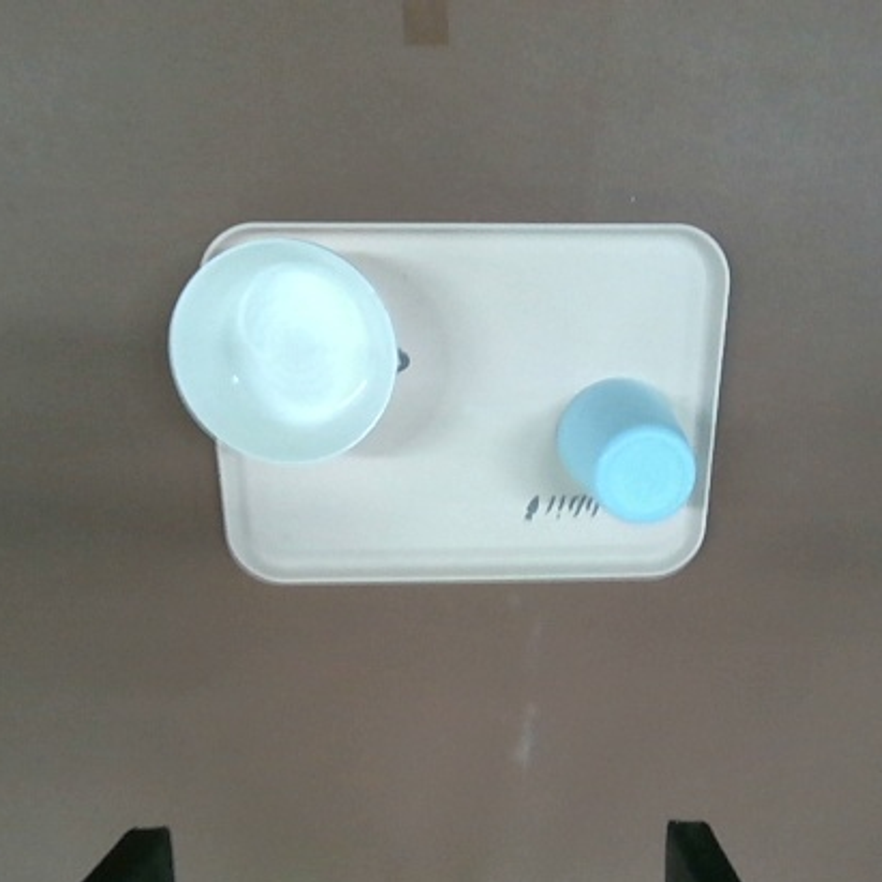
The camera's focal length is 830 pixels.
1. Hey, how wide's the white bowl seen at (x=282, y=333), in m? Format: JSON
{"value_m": 0.119}
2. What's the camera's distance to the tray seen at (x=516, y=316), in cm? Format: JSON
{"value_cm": 49.2}
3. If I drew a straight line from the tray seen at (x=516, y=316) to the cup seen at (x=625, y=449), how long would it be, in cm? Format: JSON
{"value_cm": 11.4}
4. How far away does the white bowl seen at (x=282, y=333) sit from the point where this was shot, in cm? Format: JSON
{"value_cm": 47.0}
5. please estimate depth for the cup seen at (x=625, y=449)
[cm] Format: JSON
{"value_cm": 43.7}
